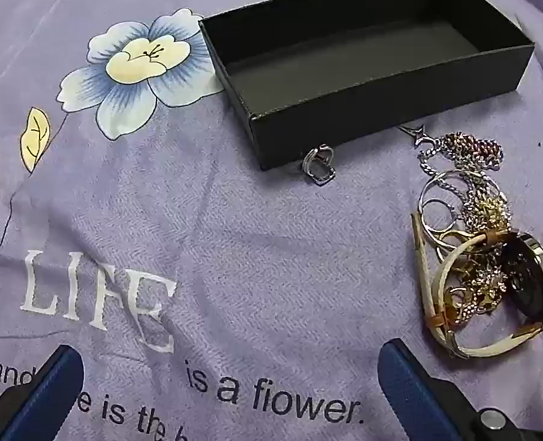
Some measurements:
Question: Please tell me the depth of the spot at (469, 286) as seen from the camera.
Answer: 0.150 meters.

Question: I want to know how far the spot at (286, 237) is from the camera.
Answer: 0.173 meters.

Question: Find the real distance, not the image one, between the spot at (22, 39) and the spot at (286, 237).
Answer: 0.334 meters.

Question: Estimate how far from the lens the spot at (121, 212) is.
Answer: 0.182 meters.

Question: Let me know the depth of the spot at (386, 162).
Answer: 0.188 meters.

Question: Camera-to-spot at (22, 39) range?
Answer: 0.274 meters.

